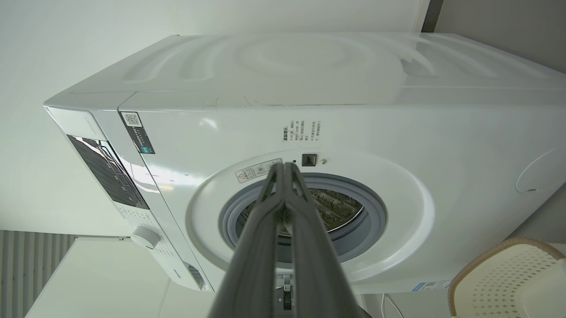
<question>How far away from the viewer does point [441, 131] sit? (Unit: cm) A rough figure will do. Number only.</question>
<answer>29</answer>
<question>Give the depth of point [403, 243] relative to the camera. (Unit: cm) A rough figure will do. Number only.</question>
<answer>50</answer>
<question>Need to know how much deeper point [156, 236] is than point [446, 156]. (Unit: cm) A rough figure will do. Number only.</question>
<answer>15</answer>
<question>What is the depth value of point [38, 180]? (Unit: cm) A rough figure will do. Number only.</question>
<answer>116</answer>
